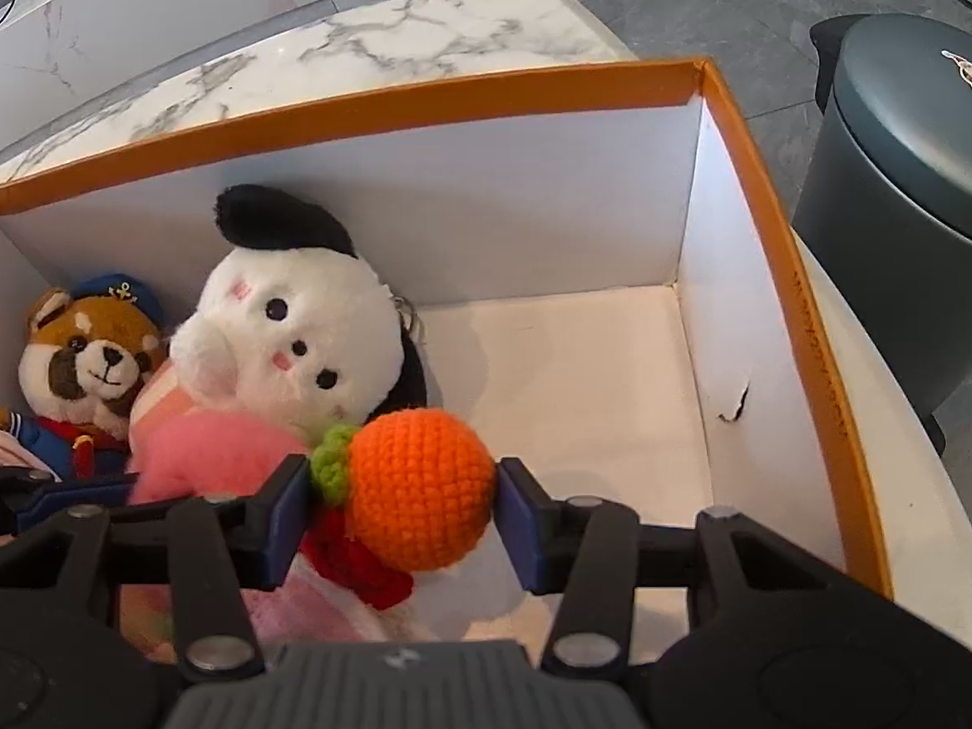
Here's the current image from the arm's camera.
Scanning the photo from top to bottom, which of the brown dog plush @ [94, 339] or the orange crocheted fruit @ [422, 475] would you reach last?
[1] the brown dog plush
[2] the orange crocheted fruit
Answer: 2
If someone behind the camera can't find the brown dog plush @ [94, 339], should I say check to the left or right of the orange crocheted fruit @ [422, 475]?
[1] left
[2] right
Answer: 1
Viewing this photo the right way up, on which side of the white panda-like plush @ [293, 336] does the brown dog plush @ [94, 339] appear: left or right?
[1] right
[2] left
Answer: 2
Turning the picture 90 degrees anticlockwise into portrait, which half would hold the grey bin @ [894, 205], the bottom or top?
[1] top
[2] bottom
Answer: 1
